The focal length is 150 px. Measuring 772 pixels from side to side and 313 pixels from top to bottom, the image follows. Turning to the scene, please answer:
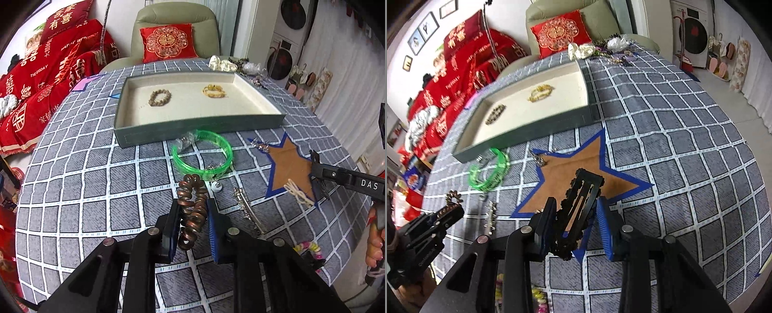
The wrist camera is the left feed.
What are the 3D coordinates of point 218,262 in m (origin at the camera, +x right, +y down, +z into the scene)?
(0.012, 0.050, 0.064)

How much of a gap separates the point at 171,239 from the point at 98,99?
1.168 feet

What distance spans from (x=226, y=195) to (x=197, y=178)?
0.058 metres

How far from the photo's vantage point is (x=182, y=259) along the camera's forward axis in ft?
0.389

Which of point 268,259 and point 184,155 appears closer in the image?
point 268,259

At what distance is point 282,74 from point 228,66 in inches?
71.19

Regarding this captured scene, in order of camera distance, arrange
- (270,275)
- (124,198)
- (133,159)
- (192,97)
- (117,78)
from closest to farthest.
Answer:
(270,275) → (124,198) → (133,159) → (192,97) → (117,78)

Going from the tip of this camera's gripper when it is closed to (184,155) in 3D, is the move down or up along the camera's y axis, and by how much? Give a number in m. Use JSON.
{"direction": "up", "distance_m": 0.047}

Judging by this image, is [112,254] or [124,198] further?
[124,198]

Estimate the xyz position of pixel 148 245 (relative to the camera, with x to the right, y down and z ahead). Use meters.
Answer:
(-0.023, 0.041, 0.065)

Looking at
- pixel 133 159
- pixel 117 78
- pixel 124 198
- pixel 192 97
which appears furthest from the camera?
pixel 117 78

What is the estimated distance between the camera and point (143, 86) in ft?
1.020

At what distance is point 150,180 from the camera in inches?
6.53

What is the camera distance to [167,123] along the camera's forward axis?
0.181 meters

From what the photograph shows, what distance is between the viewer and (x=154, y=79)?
30.7 cm

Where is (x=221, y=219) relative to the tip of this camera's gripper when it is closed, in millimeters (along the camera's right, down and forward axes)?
(17, 1, -40)

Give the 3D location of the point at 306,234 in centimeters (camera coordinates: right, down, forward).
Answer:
(14.4, 8.9, 13.4)

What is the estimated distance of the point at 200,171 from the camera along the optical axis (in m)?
0.162

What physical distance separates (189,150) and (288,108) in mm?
320

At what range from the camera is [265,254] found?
61mm

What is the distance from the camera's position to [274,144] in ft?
0.742

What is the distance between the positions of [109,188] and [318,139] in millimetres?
425

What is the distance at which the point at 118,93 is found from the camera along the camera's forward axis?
0.297 metres

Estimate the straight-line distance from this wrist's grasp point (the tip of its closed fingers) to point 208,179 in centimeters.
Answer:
4.7

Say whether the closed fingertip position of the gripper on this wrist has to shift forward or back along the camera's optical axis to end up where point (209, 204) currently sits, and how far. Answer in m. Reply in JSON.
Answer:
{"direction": "back", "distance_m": 0.023}

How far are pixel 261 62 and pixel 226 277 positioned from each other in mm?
1599
